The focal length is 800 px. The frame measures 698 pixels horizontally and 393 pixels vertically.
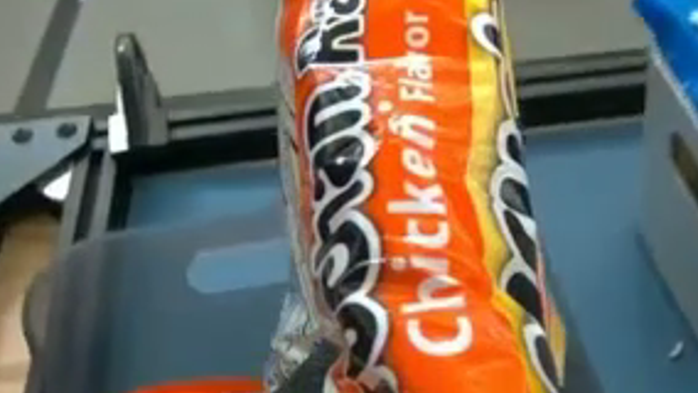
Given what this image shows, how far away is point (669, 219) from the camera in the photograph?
28.2 centimetres

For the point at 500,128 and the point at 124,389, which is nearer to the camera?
the point at 500,128

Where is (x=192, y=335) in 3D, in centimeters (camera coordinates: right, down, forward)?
(-5.9, 5.2, 29.7)

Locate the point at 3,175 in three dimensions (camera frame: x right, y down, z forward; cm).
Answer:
(-14.7, -0.9, 33.6)

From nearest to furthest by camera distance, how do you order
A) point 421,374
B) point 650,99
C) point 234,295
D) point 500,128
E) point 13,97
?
1. point 421,374
2. point 500,128
3. point 650,99
4. point 234,295
5. point 13,97

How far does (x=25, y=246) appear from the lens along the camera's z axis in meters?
0.325

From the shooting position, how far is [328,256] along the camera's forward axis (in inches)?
3.05

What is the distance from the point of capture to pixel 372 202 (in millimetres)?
78

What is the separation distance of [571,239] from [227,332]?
139 mm

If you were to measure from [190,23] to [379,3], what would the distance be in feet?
6.405

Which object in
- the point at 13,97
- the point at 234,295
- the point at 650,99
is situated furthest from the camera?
the point at 13,97

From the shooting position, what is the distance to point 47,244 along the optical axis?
32.6 cm

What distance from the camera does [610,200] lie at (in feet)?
1.076

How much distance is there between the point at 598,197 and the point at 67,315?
0.702ft

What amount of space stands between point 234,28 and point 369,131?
191.8cm

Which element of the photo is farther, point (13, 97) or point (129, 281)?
point (13, 97)

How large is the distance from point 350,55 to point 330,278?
28 mm

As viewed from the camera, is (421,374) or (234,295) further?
(234,295)

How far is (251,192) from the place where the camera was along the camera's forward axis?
34.6cm

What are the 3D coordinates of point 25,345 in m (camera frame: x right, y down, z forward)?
(-0.119, 0.055, 0.287)

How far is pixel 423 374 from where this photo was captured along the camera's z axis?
0.065 metres

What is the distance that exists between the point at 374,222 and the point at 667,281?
24.7 centimetres

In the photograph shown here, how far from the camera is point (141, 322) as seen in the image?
304mm
